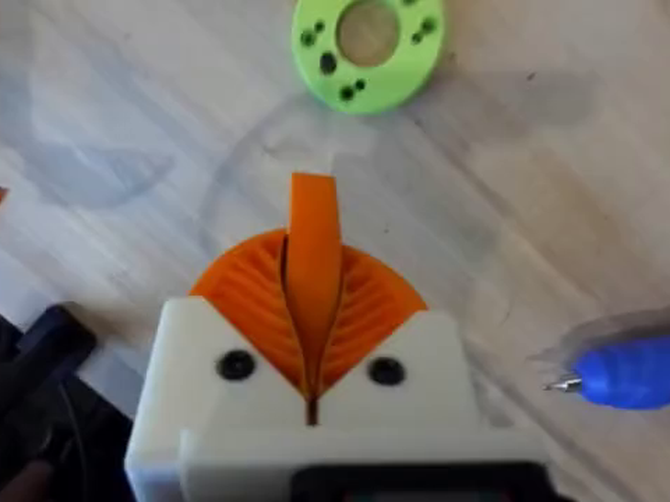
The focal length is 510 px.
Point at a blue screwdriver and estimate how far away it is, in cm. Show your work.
Pixel: (662, 368)
Edge pixels: (640, 339), (649, 408)
Size in pixels = sqrt((649 - 640)^2 + (408 - 339)^2) = 70 px
Real size ≈ 4.4 cm
Depth = focal length * real size / size in pixels = 510 * 4.4 / 70 = 32.1 cm
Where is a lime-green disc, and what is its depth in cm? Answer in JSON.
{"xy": [369, 49], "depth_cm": 31.2}
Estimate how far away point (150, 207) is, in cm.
36.4
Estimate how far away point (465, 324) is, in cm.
36.6
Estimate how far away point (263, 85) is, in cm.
32.9
